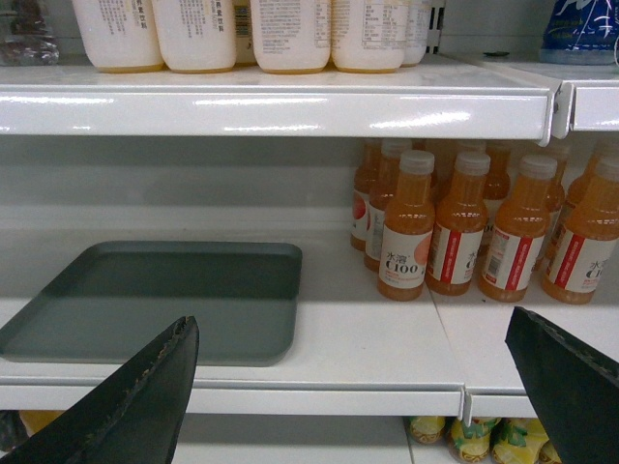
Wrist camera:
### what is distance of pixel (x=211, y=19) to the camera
Approximately 0.309 metres

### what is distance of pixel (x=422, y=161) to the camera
Approximately 0.457 metres

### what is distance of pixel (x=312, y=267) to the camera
Approximately 0.592 metres

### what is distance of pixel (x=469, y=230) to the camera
Approximately 0.485 metres

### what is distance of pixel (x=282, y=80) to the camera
Approximately 0.292 metres

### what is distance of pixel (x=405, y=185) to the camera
Approximately 0.472 metres

